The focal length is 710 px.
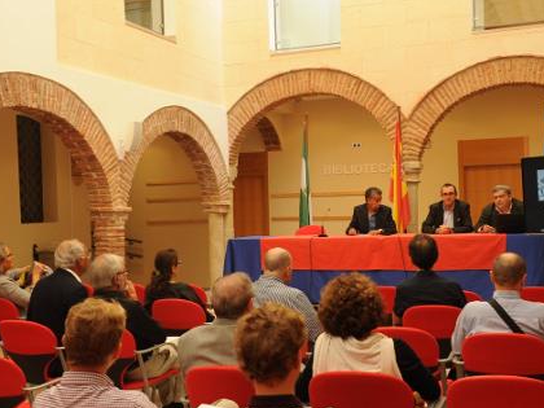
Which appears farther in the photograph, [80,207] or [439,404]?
[80,207]

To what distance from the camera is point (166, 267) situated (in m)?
5.52

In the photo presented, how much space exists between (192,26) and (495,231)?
5548 mm

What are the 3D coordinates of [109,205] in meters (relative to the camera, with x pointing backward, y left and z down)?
(-8.87, 2.01, 0.02)

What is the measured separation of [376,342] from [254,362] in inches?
40.1

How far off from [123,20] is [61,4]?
3.51 ft

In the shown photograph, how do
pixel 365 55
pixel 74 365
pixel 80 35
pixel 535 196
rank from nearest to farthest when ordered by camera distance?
pixel 74 365 → pixel 535 196 → pixel 80 35 → pixel 365 55

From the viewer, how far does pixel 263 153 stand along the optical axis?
13.4m

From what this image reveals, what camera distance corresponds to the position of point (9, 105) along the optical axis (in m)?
7.40

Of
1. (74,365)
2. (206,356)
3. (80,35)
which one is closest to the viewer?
(74,365)

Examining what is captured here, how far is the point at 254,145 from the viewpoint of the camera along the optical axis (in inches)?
527

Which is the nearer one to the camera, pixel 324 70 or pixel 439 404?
pixel 439 404

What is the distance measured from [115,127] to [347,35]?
3.69m

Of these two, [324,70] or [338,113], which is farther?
[338,113]

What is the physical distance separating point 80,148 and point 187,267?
4.97 metres

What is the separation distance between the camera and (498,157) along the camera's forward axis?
11444 millimetres

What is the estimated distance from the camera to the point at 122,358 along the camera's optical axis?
168 inches

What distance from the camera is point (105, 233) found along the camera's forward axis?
29.4 feet

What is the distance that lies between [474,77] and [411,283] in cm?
568

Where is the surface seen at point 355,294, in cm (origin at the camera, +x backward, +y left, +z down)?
(-285, -34, 37)

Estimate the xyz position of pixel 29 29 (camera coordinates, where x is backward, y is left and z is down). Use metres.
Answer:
(-7.64, 2.57, -1.85)

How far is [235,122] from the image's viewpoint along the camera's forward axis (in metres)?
11.1

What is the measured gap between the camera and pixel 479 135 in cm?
1160
